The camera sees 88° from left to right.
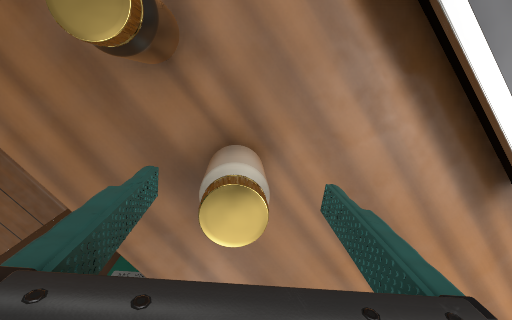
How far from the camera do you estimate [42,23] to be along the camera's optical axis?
0.225 meters

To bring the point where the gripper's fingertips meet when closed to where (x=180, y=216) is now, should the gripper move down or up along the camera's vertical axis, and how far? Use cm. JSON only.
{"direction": "down", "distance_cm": 3.7}

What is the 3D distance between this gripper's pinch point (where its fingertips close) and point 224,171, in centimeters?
2.3

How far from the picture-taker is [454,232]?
1.010 feet

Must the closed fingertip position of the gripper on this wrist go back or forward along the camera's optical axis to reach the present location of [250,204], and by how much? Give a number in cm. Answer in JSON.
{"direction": "back", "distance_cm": 3.3}

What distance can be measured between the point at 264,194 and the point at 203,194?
44 millimetres

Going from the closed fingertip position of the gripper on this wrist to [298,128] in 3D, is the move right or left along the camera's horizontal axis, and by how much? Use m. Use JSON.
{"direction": "right", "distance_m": 0.053}

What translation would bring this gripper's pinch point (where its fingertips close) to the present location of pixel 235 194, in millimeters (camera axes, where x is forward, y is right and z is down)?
(-36, -3, -1)

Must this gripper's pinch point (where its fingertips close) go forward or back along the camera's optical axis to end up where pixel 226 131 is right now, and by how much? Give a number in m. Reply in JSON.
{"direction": "forward", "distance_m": 0.053}

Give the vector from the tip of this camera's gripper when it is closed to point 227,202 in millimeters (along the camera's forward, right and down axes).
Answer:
(-35, -8, 4)

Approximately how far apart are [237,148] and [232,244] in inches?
3.71

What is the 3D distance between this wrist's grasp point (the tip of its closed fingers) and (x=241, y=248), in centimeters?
11.8

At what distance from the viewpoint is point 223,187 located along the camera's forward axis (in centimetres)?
16.9

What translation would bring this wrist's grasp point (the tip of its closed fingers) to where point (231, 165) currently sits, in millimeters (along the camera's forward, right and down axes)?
(-9, -8, -19)

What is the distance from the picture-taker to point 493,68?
21.7 centimetres

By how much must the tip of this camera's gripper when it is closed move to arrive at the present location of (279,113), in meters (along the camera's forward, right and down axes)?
(0.051, 0.033, -0.069)

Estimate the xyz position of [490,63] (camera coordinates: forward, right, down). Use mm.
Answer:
(215, 192, -79)

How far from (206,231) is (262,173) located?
6.3 cm

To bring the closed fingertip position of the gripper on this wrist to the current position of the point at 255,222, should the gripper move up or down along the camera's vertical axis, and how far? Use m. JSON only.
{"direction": "down", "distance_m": 0.019}

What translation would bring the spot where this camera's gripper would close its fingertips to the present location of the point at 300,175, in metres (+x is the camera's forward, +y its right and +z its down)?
(0.070, 0.057, -0.007)
